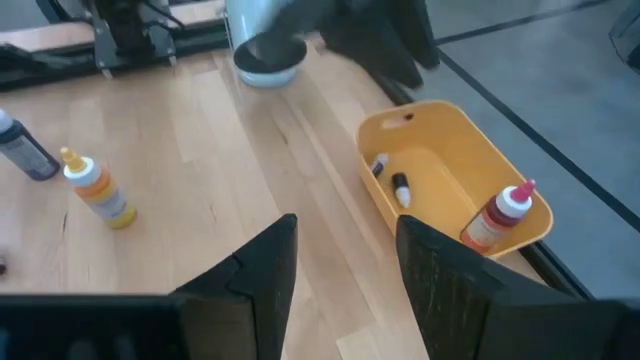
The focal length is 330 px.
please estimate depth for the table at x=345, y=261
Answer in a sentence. The table at x=345, y=261 sits 14.4 in from the camera.
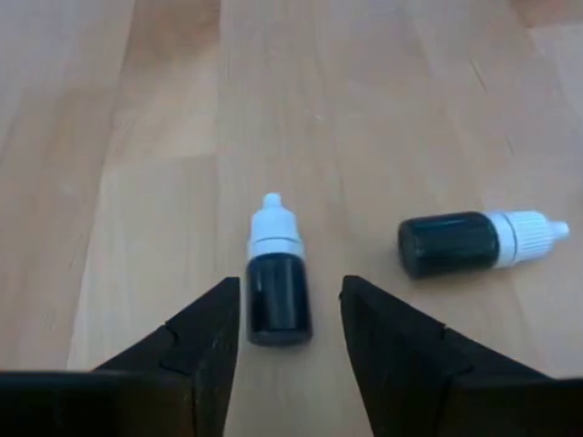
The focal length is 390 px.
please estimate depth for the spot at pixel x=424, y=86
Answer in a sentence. The spot at pixel x=424, y=86 sits 6.7 in from the camera.
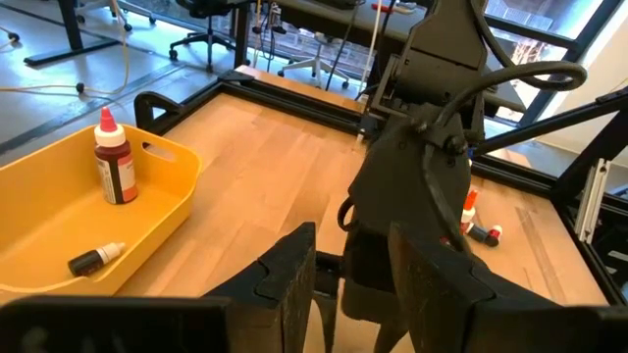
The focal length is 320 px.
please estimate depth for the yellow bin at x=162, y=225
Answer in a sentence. The yellow bin at x=162, y=225 sits 12.5 in from the camera.
